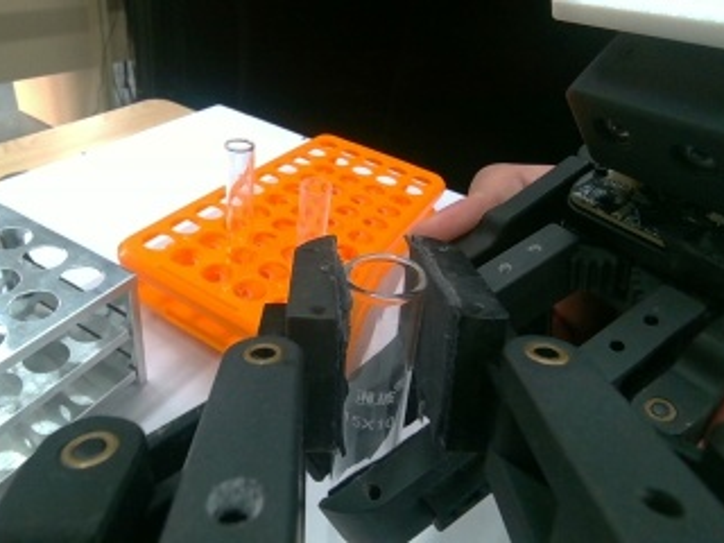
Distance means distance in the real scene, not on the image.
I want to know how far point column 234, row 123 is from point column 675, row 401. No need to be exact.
Roughly 0.53 meters
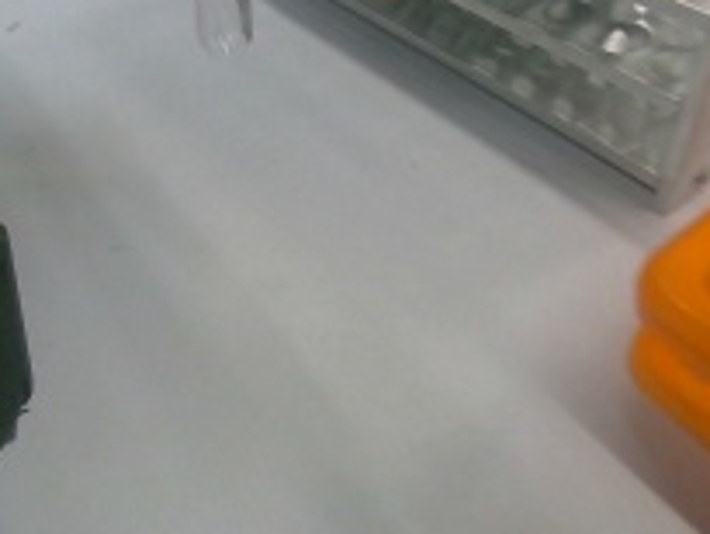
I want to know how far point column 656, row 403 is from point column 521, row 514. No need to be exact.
Roughly 0.05 meters
